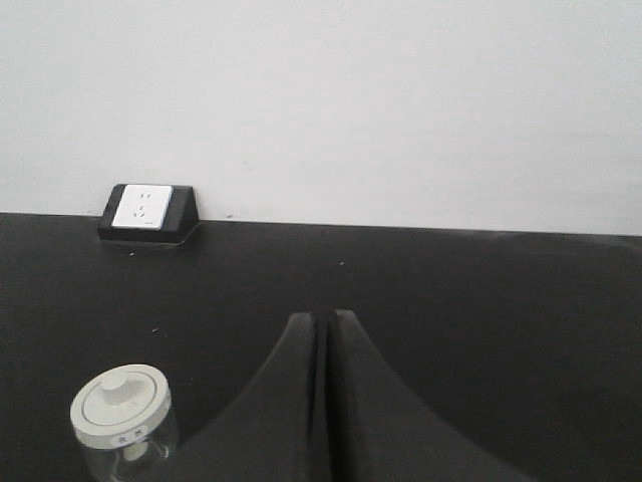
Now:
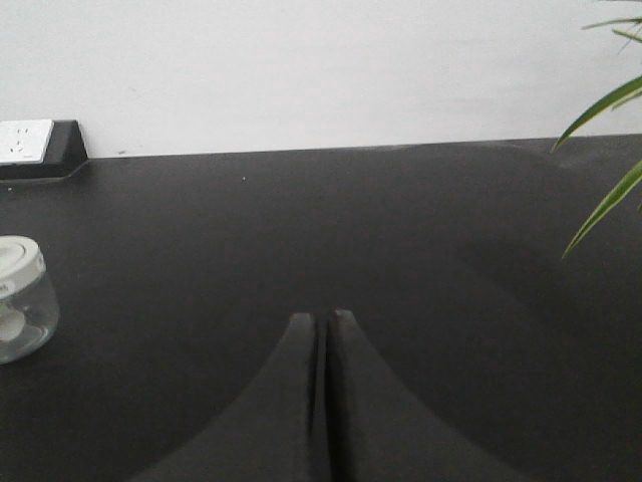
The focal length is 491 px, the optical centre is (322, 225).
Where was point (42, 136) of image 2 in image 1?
[162, 202]
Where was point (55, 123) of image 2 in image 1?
[174, 189]
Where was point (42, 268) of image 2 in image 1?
[169, 405]
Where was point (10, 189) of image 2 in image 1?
[132, 254]
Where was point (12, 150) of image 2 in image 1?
[135, 214]
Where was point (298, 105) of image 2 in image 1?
[400, 186]
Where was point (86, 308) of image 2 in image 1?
[199, 423]
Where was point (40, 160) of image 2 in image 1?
[159, 226]
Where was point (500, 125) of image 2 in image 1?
[616, 219]
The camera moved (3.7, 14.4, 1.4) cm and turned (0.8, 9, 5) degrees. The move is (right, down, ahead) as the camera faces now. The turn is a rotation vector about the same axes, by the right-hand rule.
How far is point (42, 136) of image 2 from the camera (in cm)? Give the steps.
Same point in image 1: (162, 202)
Lens distortion: small
Corrected for the turn = (162, 202) rotated by (-0.8, -9, -5) degrees = (70, 226)
Shift in y = 226 - 136 = 90 px
Pixels from centre = 226 - 225 = 1 px
Depth = (focal length × move down - pixels from centre × move ahead) / shift = (491 × 14.4 - 1 × 1.4) / 90 = (7070.4 - 1.4) / 90 = 7069 / 90 = 78.5 cm
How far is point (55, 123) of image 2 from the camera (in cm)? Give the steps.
Same point in image 1: (174, 189)
Lens distortion: small
Corrected for the turn = (174, 189) rotated by (-0.8, -9, -5) degrees = (83, 211)
Shift in y = 211 - 123 = 88 px
Pixels from centre = 211 - 225 = -14 px
Depth = (focal length × move down - pixels from centre × move ahead) / shift = (491 × 14.4 - (-14) × 1.4) / 88 = (7070.4 - (-19.6)) / 88 = 7090 / 88 = 80.6 cm
